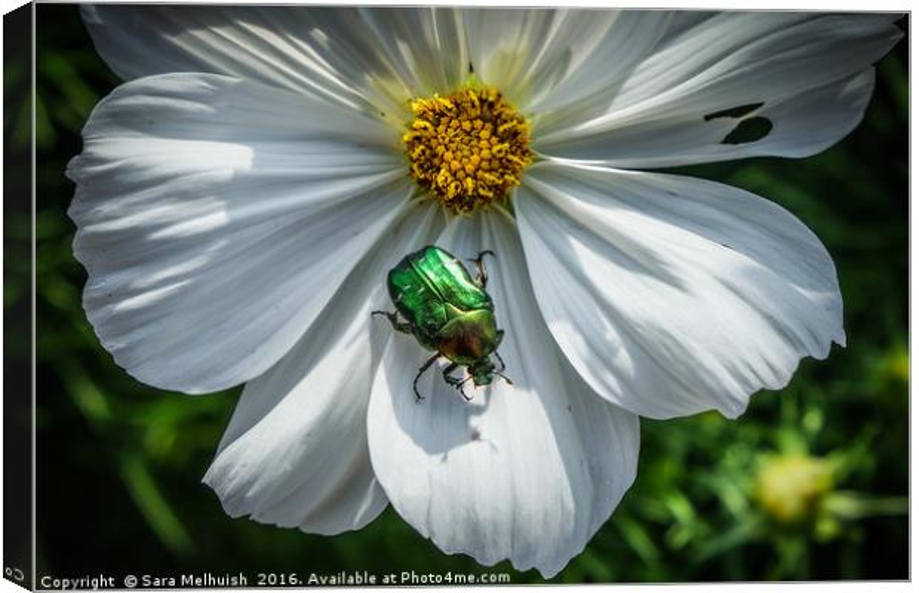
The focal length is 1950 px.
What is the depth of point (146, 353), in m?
0.22
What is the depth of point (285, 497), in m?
0.23
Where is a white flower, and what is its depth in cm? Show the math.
Position in the image: (578, 267)
Endpoints: (86, 261), (810, 232)
Apparent size = √((810 - 86)² + (261 - 232)²) = 725 px
Real size ≈ 8.4 cm
Distance = focal length · real size / apparent size = 1950 · 8.4 / 725 = 22.6 cm
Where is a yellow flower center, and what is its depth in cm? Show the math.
Position in the image: (467, 147)
Endpoints: (412, 120), (521, 174)
Apparent size = √((521 - 412)² + (174 - 120)²) = 122 px
Real size ≈ 1.4 cm
Distance = focal length · real size / apparent size = 1950 · 1.4 / 122 = 22.4 cm
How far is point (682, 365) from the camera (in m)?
0.23
